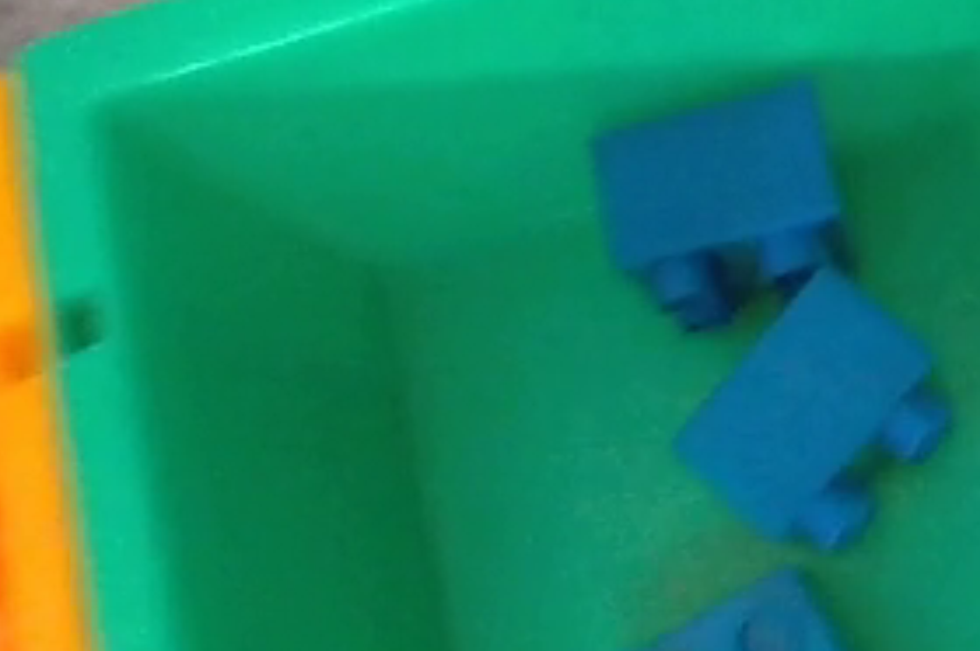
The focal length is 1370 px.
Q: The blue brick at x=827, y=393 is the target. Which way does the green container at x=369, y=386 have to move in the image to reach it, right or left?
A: right
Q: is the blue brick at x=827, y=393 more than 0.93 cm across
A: yes
